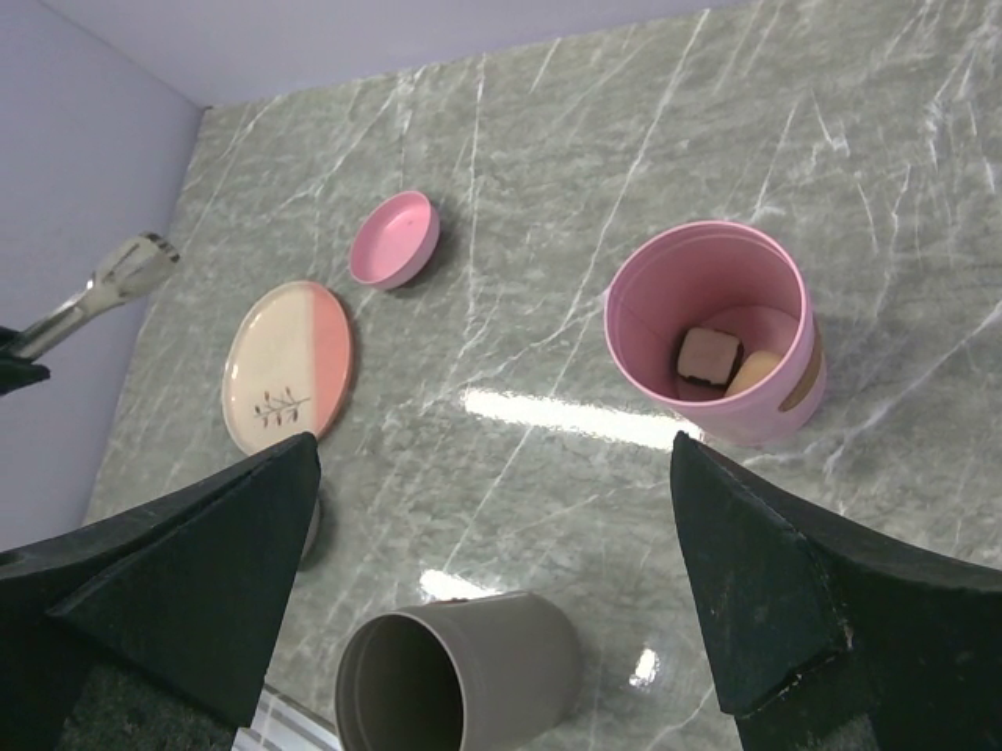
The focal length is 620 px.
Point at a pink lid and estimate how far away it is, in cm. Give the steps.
Location: (392, 240)
Endpoints: (366, 285), (426, 195)
Span in the image = √((426 - 366)² + (285 - 195)²) = 108 px
Physical span ≈ 11.3 cm
Depth = focal length · physical span / span in the image = 620 · 11.3 / 108 = 64.9 cm
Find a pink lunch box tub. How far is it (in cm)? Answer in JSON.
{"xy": [666, 290], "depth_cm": 40.0}
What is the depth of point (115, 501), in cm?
84.3
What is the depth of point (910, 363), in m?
0.41
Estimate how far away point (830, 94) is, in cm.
47.2
